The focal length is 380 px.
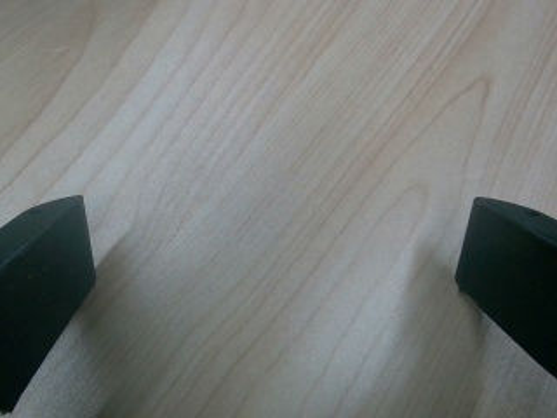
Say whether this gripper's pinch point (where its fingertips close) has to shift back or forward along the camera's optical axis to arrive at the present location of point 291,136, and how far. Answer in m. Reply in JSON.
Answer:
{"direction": "forward", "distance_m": 0.024}

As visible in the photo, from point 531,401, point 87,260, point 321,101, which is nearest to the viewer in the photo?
point 87,260

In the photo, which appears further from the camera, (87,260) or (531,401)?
(531,401)

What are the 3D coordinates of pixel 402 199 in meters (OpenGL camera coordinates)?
(0.042, 0.003, -0.132)

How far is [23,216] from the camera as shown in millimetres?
74

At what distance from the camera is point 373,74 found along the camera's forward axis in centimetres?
15.0

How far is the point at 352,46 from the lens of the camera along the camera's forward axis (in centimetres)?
15.4

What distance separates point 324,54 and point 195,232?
0.286 feet

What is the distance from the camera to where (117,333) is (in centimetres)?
10.7

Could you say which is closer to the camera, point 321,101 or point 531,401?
point 531,401

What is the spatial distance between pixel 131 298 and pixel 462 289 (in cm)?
10.2

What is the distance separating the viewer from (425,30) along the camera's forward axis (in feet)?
0.526

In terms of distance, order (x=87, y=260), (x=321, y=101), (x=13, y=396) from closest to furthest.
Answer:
(x=13, y=396) < (x=87, y=260) < (x=321, y=101)

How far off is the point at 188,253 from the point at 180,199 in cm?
1.9

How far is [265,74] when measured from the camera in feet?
0.475

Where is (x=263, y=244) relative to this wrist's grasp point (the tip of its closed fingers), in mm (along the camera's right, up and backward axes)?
(-4, -9, -10)

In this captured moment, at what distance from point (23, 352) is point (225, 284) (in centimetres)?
6.1

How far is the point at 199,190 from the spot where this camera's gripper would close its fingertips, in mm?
31

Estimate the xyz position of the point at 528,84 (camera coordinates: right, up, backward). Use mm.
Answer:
(97, 49, -156)

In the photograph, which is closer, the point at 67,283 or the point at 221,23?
the point at 67,283

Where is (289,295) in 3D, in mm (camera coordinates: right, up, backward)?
(3, -27, -117)

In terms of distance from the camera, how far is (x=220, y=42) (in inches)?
5.82

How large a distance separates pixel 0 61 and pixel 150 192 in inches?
3.22

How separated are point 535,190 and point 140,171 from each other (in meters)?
0.137

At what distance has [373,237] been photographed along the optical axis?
0.415 ft

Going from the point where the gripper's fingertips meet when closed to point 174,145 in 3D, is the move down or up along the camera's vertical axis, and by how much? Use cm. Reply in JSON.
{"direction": "up", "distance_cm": 2.4}

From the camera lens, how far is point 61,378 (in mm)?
102
